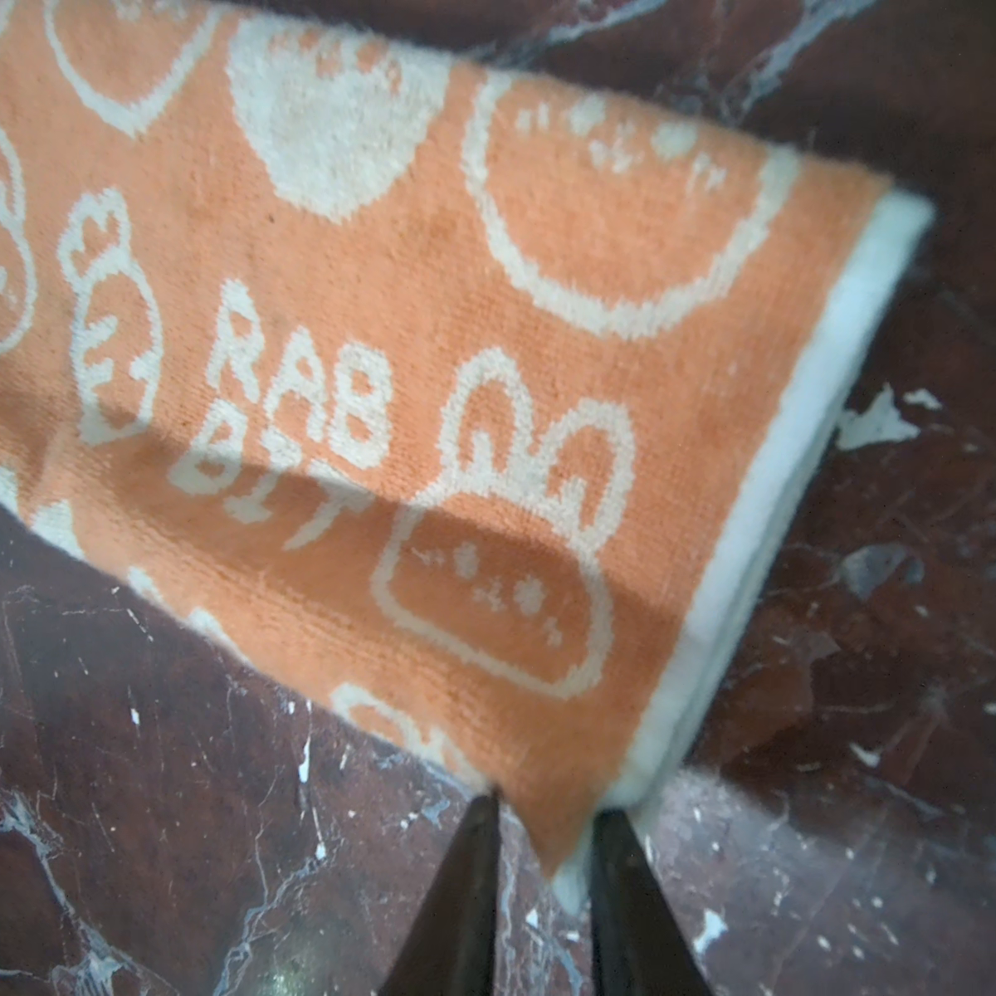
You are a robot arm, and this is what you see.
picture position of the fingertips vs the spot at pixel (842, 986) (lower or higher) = higher
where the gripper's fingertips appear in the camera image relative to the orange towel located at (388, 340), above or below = below
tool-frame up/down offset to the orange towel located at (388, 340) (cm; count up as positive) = +6.5
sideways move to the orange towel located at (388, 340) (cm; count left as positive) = +2.6
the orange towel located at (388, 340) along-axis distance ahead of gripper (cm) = 4.6
